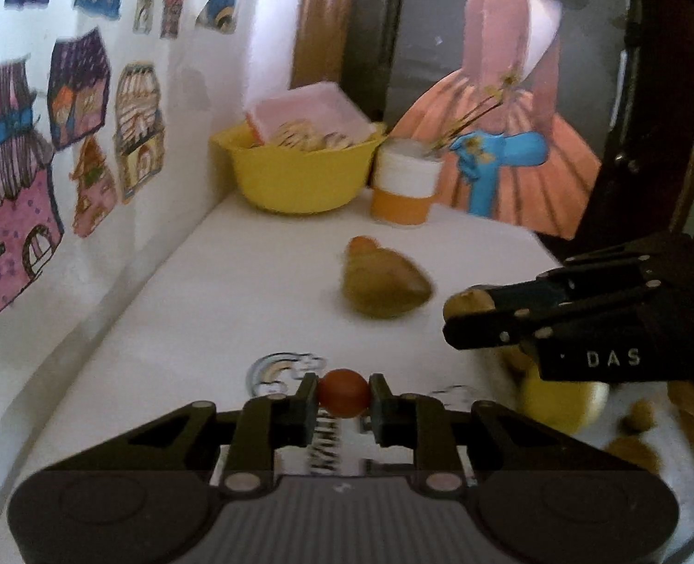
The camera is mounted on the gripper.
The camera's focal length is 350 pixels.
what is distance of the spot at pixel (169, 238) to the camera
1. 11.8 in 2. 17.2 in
1
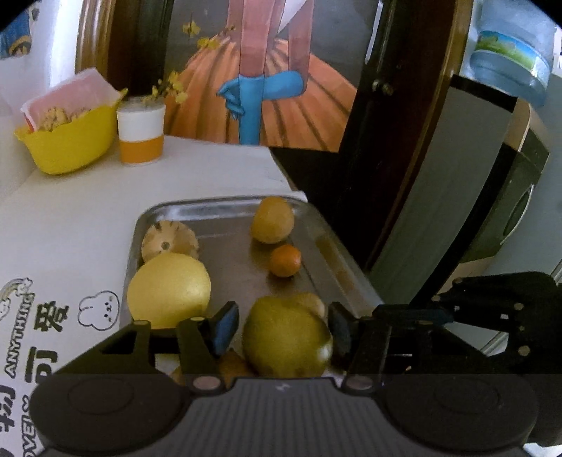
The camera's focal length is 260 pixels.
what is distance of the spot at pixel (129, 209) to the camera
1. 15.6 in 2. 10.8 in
2
